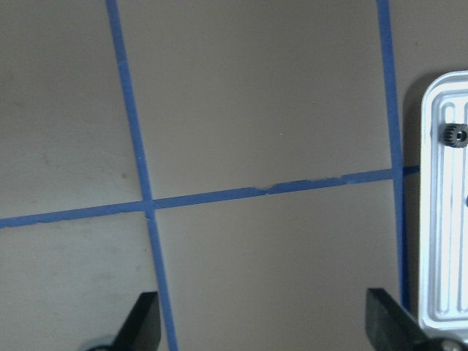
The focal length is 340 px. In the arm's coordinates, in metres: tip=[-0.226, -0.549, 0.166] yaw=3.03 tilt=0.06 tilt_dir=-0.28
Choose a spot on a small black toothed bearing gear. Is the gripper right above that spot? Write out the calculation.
Small black toothed bearing gear: pixel (455, 133)
Spot straight below the gripper: (258, 216)
Gap right in the image: about 0.181 m
Gap up in the image: about 0.076 m
Image right, in the arm's axes = (cos(yaw), sin(yaw)) = (cos(3.03), sin(3.03)) = (-0.994, 0.111)
Image up, in the arm's axes = (-sin(yaw), cos(yaw)) = (-0.111, -0.994)
Move = gap right * image right + gap up * image up = 0.181 * (-0.994, 0.111) + 0.076 * (-0.111, -0.994) = (-0.188, -0.055) m
Goal = tip + move = (-0.226, -0.549) + (-0.188, -0.055) = (-0.414, -0.604) m
Distance to move = sqrt((-0.188)^2 + (-0.055)^2) = 0.196 m
Lined up (within 0.02 m)? 0.196 >= 0.02, so no
